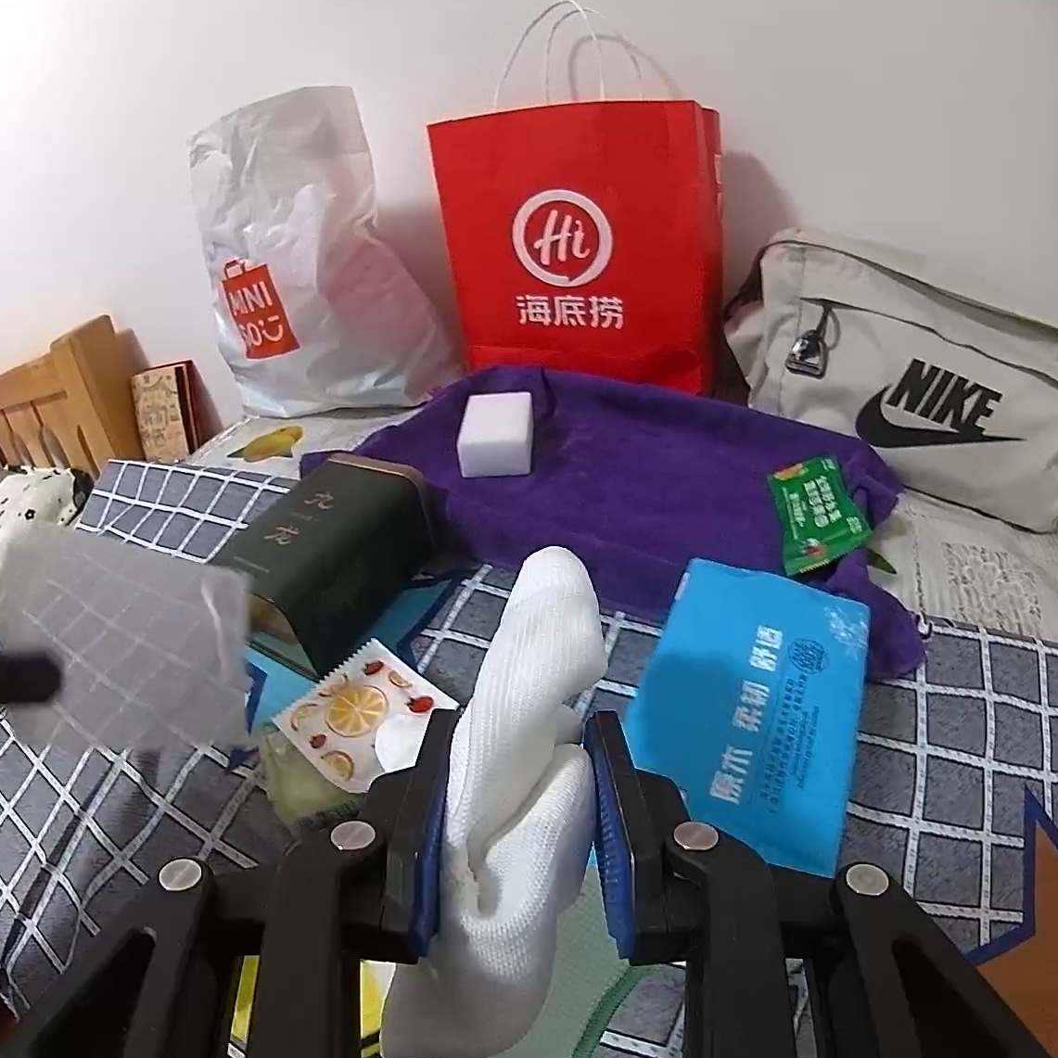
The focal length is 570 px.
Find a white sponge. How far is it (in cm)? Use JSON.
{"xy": [493, 442], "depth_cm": 39.5}
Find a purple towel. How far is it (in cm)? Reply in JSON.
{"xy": [648, 480], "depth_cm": 39.6}
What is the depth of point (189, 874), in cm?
6.3
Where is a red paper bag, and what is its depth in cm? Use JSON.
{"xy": [581, 212], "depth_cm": 38.1}
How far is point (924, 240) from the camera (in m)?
0.37
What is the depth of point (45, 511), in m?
0.92
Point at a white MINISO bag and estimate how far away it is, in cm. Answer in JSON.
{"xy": [324, 316], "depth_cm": 44.1}
